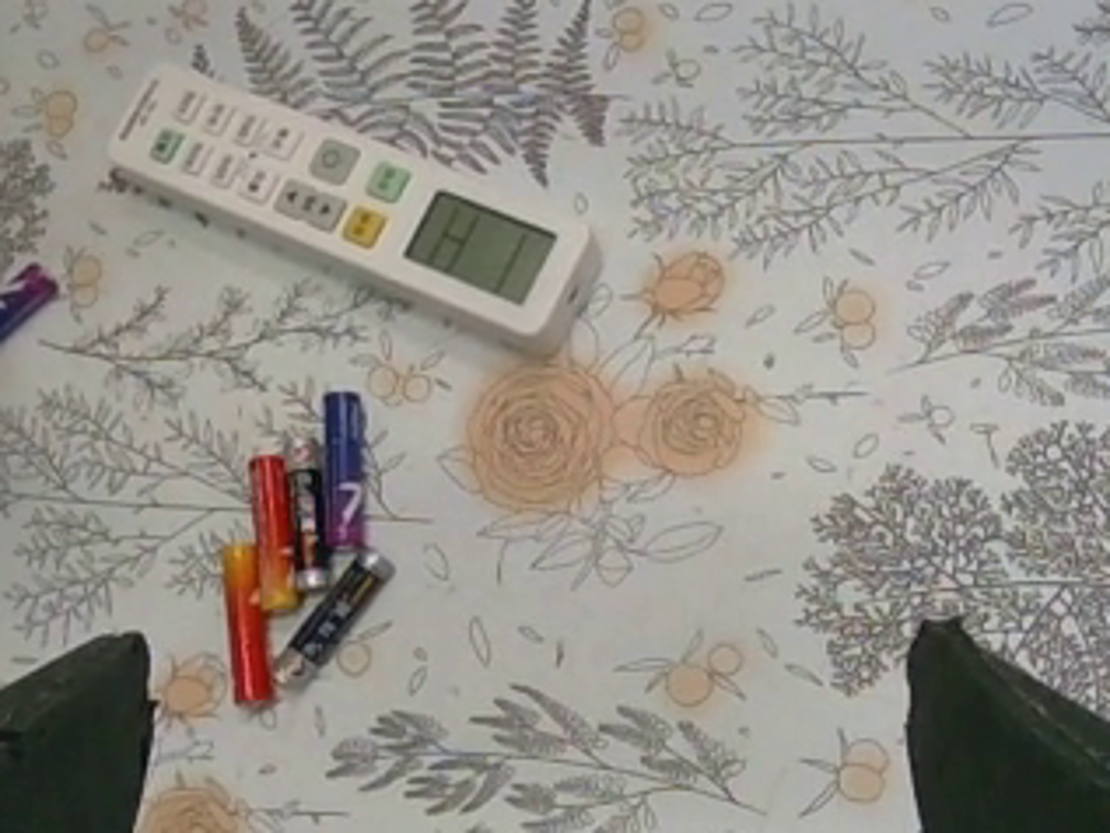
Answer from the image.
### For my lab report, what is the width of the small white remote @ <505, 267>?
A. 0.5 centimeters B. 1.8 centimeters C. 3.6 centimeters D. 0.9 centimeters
C. 3.6 centimeters

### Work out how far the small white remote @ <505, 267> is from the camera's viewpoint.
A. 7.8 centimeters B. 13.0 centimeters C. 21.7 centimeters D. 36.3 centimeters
D. 36.3 centimeters

